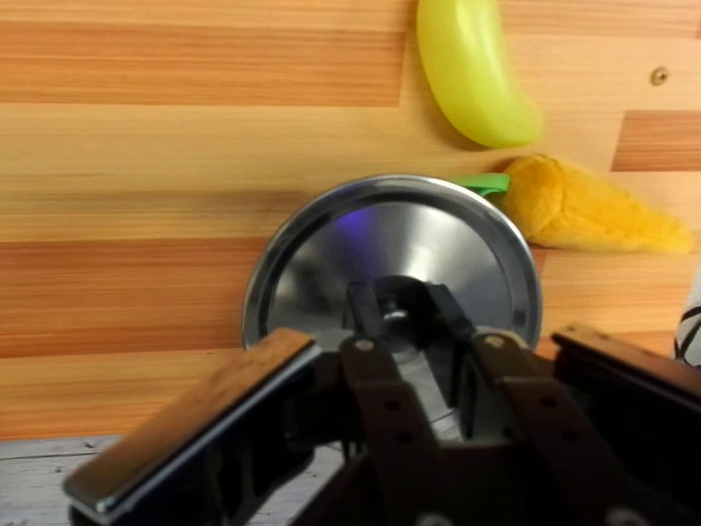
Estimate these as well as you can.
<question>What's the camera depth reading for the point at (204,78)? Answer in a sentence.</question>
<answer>The camera is separated from the point at (204,78) by 22.0 centimeters.</answer>
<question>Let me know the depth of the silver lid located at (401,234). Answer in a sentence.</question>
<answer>The camera depth at the silver lid located at (401,234) is 18.1 centimeters.</answer>
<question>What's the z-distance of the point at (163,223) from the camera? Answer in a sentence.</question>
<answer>From the viewpoint of this photo, the point at (163,223) is 24.2 centimeters away.</answer>
